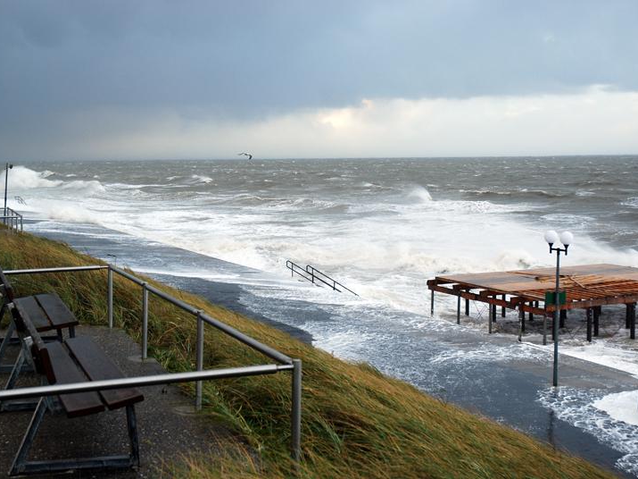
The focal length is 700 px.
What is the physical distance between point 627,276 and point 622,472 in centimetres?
1463

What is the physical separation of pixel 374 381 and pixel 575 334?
44.1 ft

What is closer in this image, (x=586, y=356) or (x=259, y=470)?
(x=259, y=470)

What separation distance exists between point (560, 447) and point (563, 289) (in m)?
10.2

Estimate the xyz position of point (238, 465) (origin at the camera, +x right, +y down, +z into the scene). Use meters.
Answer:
(-0.50, 1.39, 4.29)

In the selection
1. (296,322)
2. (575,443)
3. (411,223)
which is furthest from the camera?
(411,223)

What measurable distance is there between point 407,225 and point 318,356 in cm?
3680

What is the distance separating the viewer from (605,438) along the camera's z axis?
1001 cm

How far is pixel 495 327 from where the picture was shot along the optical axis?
2039 centimetres

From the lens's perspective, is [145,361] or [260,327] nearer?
[145,361]

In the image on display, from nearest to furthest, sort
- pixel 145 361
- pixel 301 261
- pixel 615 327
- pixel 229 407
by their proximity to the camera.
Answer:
pixel 229 407
pixel 145 361
pixel 615 327
pixel 301 261

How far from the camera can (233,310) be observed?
15.6 meters

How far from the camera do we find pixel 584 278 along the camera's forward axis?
21127 millimetres

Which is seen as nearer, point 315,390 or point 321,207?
point 315,390

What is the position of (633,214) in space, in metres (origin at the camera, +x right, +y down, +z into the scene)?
(23.47, -1.89, 52.48)

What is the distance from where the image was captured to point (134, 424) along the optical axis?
435cm

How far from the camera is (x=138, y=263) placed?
22335mm

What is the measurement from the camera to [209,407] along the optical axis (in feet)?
18.1

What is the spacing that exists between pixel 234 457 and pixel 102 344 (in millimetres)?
3261

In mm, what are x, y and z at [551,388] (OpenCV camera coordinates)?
(4064, 2604, 12308)

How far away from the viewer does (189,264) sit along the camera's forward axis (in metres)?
23.5

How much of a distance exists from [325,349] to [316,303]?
4.86 metres

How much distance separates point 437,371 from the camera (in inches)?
501
